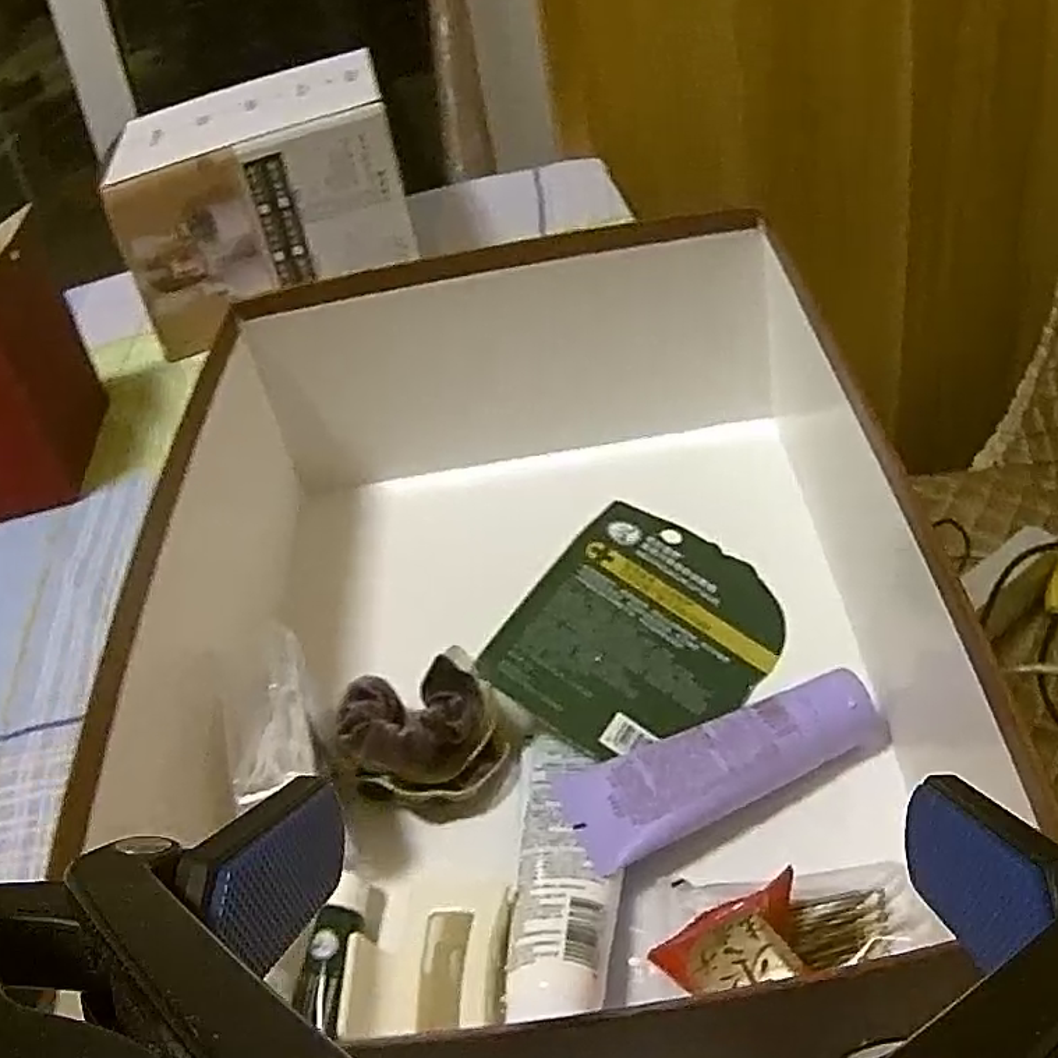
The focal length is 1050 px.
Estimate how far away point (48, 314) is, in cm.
53.0
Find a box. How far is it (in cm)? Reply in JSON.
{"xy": [234, 194], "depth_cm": 57.7}
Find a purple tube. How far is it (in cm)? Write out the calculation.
Position in the image: (690, 779)
Edge pixels: (577, 829), (866, 691)
Apparent size = √((866 − 577)² + (829 − 691)²) = 320 px
Actual size ≈ 11.0 cm
Depth = focal length × actual size ÷ apparent size = 1050 × 11.0 ÷ 320 = 36.1 cm
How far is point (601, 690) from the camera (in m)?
0.38
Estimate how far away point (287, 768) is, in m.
0.33
